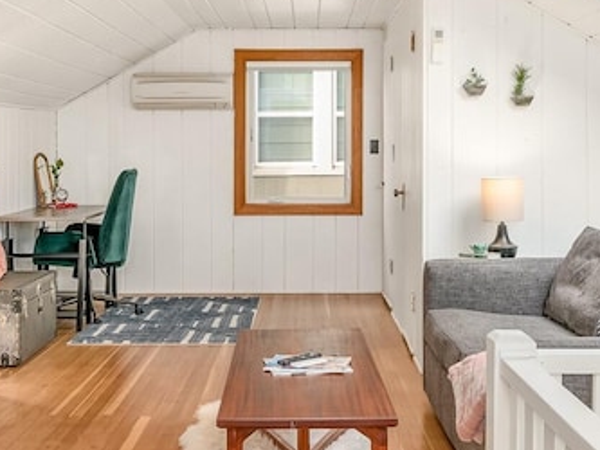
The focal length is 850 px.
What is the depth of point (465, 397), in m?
2.506
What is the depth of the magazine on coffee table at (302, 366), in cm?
298.8
